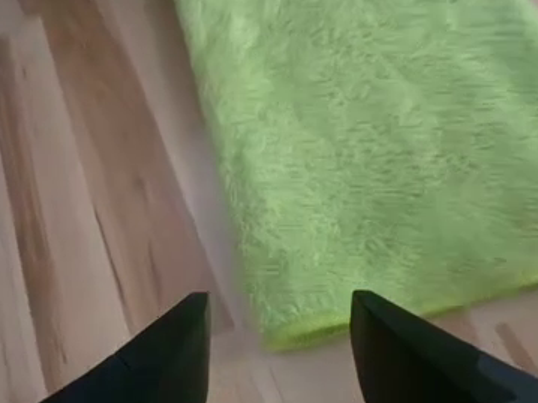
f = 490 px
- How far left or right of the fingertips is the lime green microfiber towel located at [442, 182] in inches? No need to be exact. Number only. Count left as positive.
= -3
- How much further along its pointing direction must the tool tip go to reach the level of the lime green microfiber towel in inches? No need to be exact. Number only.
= 4
